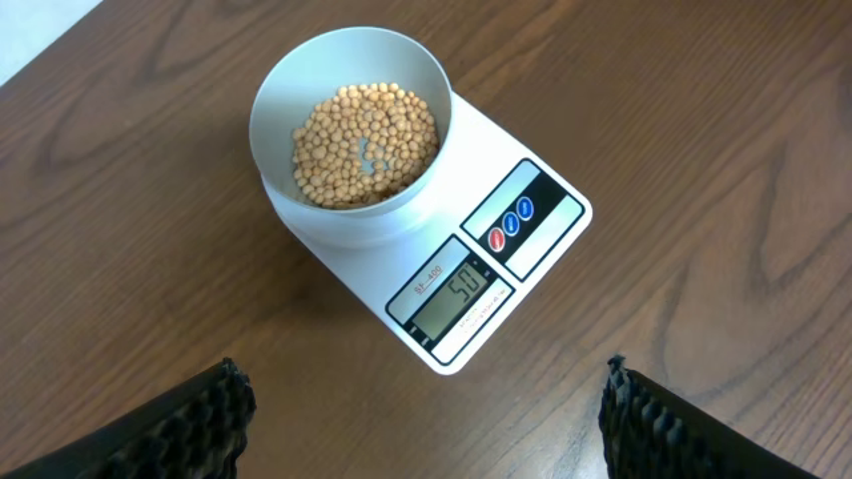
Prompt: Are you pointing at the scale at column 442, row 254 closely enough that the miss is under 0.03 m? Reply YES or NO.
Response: NO.

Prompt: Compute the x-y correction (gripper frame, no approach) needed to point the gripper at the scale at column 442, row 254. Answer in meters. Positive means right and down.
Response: (0.009, 0.062)

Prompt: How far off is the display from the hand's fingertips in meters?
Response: 0.188

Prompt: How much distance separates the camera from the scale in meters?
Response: 0.285

